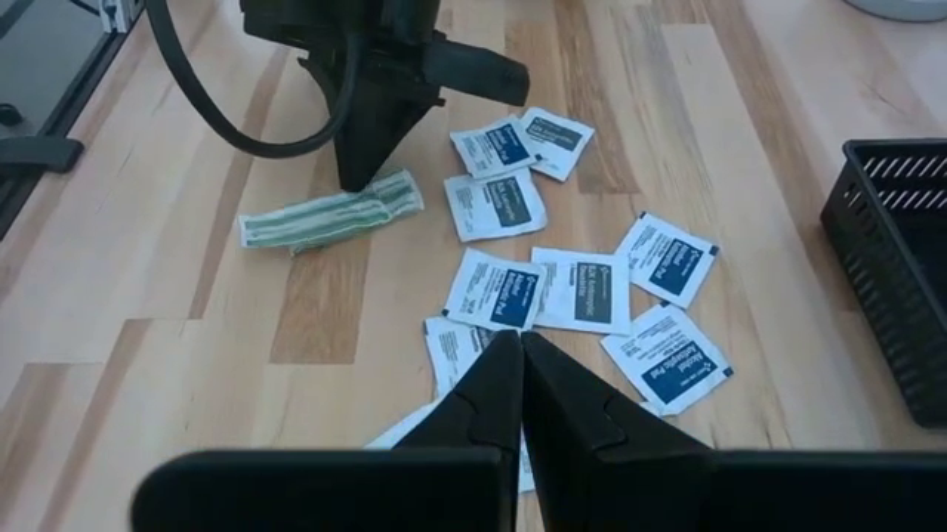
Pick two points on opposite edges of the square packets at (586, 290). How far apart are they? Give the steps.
Real size ≈ 4.6 cm
Opposite edges: (548, 290), (629, 290)
Apparent size = 629 - 548 = 81 px
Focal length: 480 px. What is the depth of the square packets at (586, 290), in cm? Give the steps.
Distance = focal length * real size / apparent size = 480 * 4.6 / 81 = 27.3 cm
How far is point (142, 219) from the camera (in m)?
0.304
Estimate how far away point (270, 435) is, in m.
0.235
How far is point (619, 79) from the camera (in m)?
0.369
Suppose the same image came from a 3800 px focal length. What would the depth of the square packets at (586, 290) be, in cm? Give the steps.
Distance = focal length * real size / apparent size = 3800 * 4.6 / 81 = 215.8 cm
